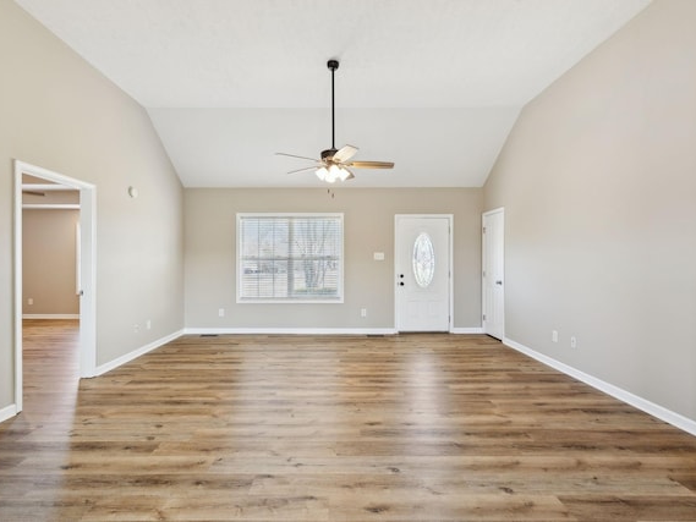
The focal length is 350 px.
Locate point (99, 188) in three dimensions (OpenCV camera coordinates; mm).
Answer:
(-2758, -801, 3779)

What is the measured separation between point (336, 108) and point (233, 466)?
4.21 meters

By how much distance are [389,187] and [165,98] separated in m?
3.64

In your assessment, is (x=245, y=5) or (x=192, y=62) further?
(x=192, y=62)

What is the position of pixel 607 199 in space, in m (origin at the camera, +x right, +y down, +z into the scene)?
(2.43, -0.58, 3.37)

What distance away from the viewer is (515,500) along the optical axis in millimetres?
1872

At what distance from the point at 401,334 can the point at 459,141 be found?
129 inches

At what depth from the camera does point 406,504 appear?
1.83m

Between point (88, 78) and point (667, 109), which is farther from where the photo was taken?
point (88, 78)

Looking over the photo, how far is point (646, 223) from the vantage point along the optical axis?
9.66 feet

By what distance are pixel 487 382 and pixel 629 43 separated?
334 centimetres

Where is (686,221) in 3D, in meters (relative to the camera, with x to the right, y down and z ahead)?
(2.45, -0.28, 2.62)

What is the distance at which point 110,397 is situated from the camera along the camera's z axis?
3.17 metres

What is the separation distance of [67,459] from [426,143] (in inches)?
209

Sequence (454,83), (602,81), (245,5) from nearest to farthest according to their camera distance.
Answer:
1. (245,5)
2. (602,81)
3. (454,83)

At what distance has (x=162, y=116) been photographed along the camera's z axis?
478 centimetres

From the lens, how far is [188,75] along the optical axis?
12.4 feet

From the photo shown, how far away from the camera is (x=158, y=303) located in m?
5.12

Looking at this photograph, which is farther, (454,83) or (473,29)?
(454,83)

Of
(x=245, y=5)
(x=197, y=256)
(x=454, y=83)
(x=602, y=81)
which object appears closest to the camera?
(x=245, y=5)

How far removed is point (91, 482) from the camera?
1.94 metres

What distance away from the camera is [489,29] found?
3.10 meters

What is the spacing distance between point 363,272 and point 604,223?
358 centimetres
